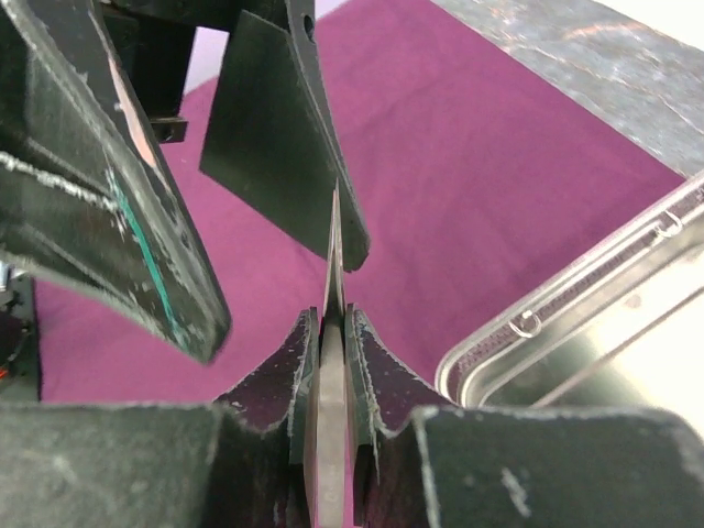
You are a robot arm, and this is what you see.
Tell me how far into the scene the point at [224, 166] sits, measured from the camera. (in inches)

The point at [224, 166] is at a depth of 7.0 inches.

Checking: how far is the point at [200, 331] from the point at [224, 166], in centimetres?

The Euclidean distance from the point at [200, 331] to the point at [224, 166] measures 9.6 centimetres.

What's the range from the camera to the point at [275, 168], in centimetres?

Relative to the camera, the point at [275, 168] sits at a depth of 16.6 centimetres.

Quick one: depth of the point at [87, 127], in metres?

Relative to the camera, the point at [87, 127] sits at a depth of 0.090 metres.

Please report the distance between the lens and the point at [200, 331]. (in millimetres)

The point at [200, 331] appears at a camera distance of 97 millimetres.

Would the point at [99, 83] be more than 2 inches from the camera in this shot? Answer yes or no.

yes

